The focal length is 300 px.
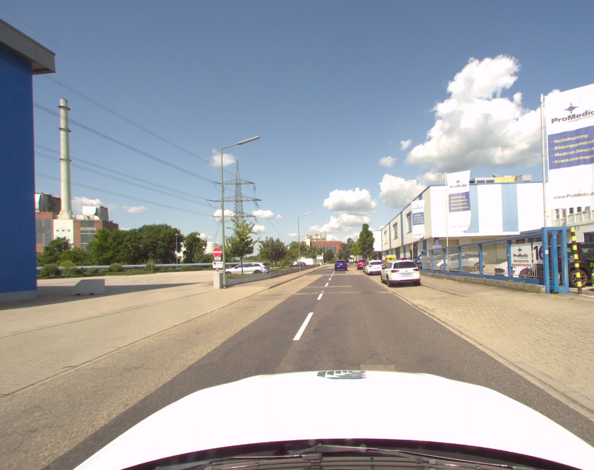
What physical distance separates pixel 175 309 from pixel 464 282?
1319 centimetres

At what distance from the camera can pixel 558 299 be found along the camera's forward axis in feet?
23.9

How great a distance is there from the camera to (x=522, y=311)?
6.51 metres

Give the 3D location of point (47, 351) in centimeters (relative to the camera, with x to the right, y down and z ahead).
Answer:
(-477, 225, 634)

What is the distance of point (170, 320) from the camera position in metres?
8.97

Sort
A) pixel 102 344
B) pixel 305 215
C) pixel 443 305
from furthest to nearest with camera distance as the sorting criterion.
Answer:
1. pixel 305 215
2. pixel 443 305
3. pixel 102 344

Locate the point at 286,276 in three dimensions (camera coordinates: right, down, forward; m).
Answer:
(-0.91, 4.33, 31.63)

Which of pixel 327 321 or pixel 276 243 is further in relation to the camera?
pixel 276 243

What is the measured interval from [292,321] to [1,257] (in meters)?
15.9

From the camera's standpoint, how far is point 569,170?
9.29m

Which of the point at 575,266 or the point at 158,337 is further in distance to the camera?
the point at 575,266

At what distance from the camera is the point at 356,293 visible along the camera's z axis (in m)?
13.1

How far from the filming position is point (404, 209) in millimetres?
53205

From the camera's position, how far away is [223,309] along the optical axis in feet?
35.0

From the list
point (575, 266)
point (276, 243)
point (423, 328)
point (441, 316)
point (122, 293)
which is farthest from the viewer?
point (276, 243)

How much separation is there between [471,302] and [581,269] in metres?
5.20

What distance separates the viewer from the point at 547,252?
30.9 ft

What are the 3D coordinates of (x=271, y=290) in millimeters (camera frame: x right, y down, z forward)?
(-1374, 3120, 17085)

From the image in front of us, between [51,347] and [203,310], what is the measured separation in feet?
14.1

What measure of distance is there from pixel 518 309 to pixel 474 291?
13.0 ft

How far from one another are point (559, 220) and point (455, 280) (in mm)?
29279

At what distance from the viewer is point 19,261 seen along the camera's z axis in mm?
16447

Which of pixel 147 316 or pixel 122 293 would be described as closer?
pixel 147 316
